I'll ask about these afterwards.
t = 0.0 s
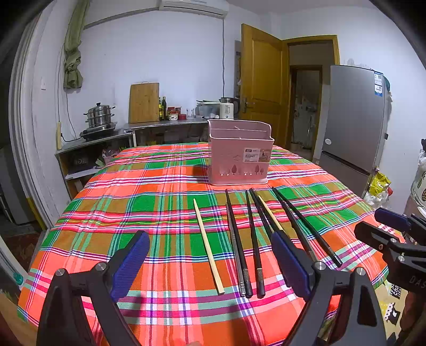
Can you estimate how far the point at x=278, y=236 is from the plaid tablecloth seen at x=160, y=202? Approx. 25.1 centimetres
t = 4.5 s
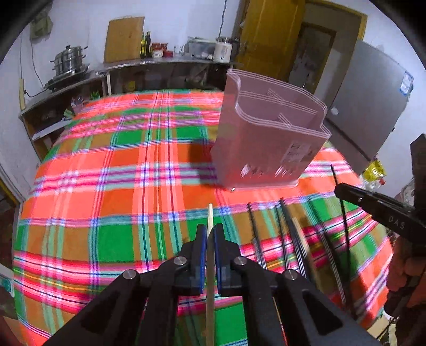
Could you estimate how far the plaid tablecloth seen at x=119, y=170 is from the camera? Approx. 21.1 centimetres
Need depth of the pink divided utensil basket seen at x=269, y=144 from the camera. Approx. 17.6 centimetres
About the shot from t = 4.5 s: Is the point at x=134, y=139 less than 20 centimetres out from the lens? No
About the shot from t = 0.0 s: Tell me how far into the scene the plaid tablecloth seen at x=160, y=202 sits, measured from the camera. Approx. 30.6 centimetres
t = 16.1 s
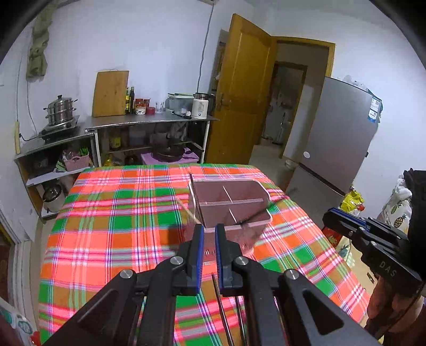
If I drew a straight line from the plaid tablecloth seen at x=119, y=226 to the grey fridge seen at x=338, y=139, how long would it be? Approx. 132.4 centimetres
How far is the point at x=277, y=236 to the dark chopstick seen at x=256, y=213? Approx. 14.3 centimetres
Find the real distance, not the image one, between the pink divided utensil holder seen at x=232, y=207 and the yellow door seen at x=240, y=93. Approx. 169.5 centimetres
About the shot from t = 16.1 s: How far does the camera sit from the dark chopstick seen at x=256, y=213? Approx. 31.1 centimetres
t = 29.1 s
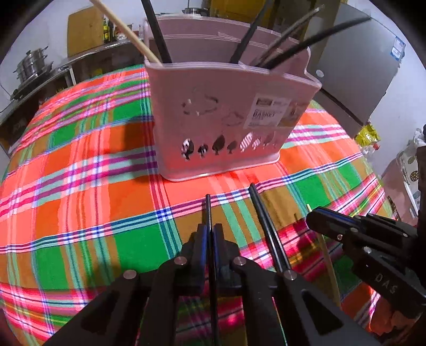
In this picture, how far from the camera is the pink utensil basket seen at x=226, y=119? Approx. 11.5 centimetres
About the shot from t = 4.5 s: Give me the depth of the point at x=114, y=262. Approx. 13.8 centimetres
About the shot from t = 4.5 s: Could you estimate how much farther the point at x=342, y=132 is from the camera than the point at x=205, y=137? Approx. 56.8 centimetres
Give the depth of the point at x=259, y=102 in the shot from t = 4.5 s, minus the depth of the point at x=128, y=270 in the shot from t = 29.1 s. 10.9 centimetres
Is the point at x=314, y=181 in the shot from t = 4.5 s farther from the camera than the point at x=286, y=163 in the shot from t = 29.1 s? Yes
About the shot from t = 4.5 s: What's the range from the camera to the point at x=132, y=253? Approx. 15.0 centimetres
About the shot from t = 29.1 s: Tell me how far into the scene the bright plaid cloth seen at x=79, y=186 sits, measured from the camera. Approx. 13.2 centimetres
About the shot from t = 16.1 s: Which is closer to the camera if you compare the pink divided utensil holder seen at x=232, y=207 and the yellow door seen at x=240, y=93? The pink divided utensil holder
